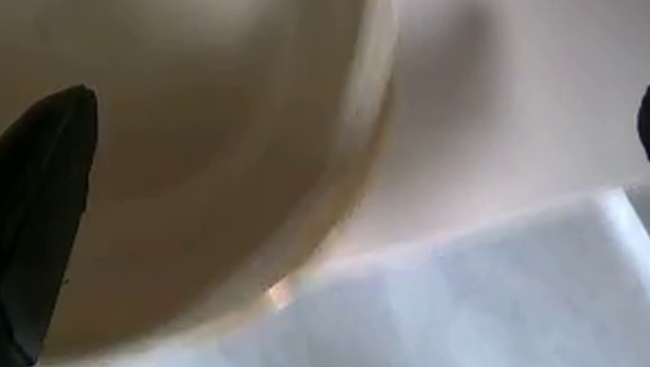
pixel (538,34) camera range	444 millimeters
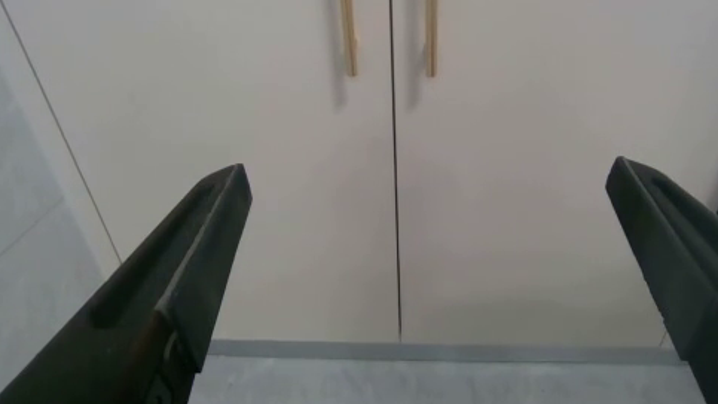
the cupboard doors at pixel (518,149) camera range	537 millimeters
